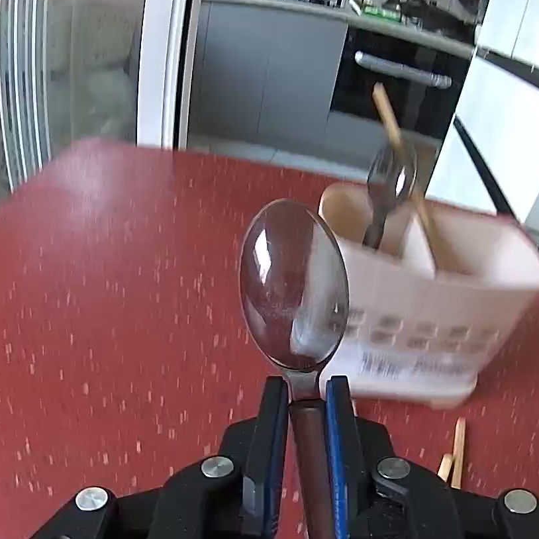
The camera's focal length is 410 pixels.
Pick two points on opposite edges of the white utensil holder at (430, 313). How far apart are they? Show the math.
Physical size ≈ 14.6 cm
Opposite edges: (398, 398), (442, 205)
Apparent size = sqrt((442 - 398)^2 + (398 - 205)^2) = 198 px
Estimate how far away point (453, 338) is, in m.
0.257
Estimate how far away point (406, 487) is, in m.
0.071
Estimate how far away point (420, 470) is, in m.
0.076
